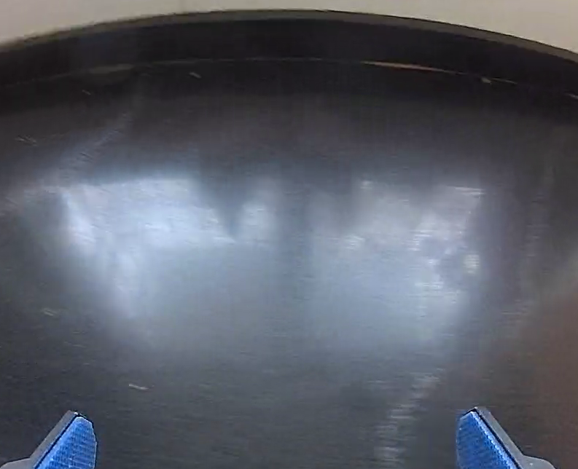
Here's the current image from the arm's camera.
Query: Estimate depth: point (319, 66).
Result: 39.3cm
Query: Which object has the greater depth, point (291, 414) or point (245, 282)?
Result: Point (245, 282)
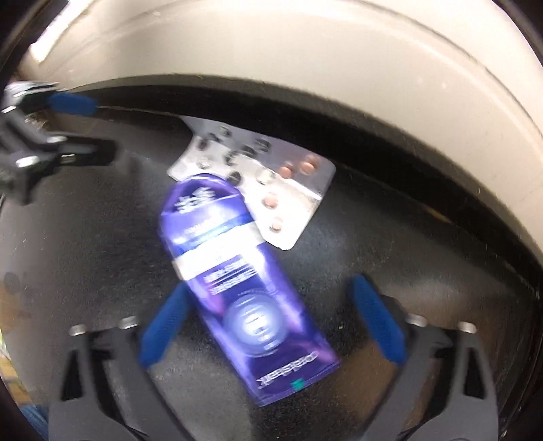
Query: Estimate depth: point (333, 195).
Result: 14.4cm
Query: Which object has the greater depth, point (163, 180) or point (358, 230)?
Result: Point (163, 180)
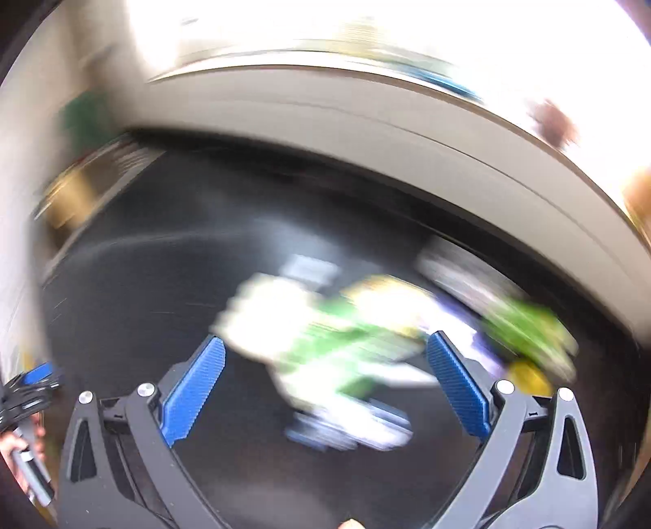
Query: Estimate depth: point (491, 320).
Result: 25.6cm
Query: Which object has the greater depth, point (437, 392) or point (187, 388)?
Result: Point (437, 392)
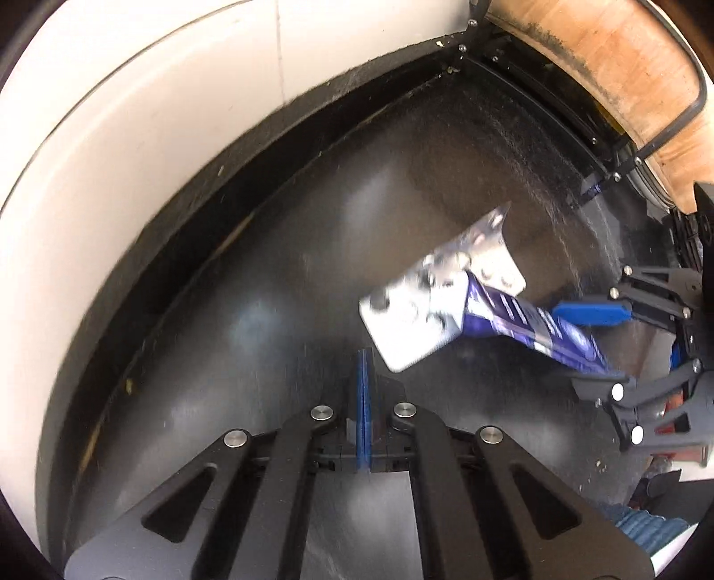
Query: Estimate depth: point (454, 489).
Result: 4.9cm
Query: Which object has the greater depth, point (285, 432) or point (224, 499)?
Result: Point (285, 432)
